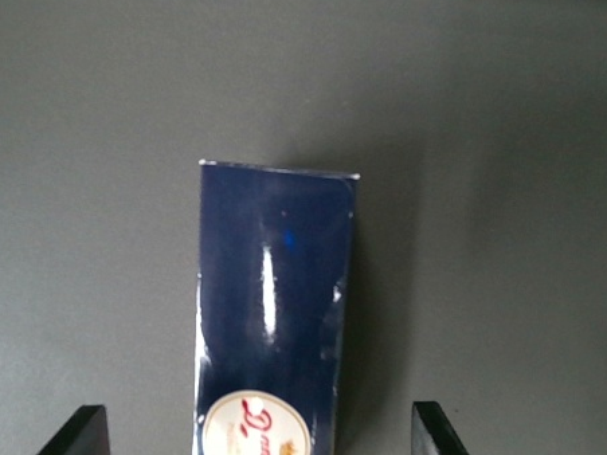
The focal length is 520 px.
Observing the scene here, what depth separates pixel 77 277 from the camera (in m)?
0.246

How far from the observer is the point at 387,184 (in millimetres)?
232

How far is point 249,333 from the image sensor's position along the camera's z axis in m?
0.126

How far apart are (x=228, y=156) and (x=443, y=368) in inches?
5.40

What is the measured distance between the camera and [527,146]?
227 millimetres

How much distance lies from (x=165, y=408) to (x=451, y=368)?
136 millimetres

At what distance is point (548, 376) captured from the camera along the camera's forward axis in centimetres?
23.3

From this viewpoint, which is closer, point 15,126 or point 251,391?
point 251,391

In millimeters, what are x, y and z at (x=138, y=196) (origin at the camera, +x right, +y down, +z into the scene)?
(-77, -14, 241)

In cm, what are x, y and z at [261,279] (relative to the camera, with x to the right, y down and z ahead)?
(-1.0, 1.3, 12.5)

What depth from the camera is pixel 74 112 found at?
0.240 metres

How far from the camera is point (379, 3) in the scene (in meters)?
0.227

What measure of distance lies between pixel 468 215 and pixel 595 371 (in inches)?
3.53

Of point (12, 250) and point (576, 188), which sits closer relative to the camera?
point (576, 188)

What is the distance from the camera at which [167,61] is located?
23.5 centimetres

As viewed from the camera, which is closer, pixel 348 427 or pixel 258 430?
pixel 258 430

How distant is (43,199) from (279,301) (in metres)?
0.170

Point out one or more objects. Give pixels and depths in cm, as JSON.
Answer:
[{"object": "cookie box", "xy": [270, 376], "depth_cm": 12.7}]
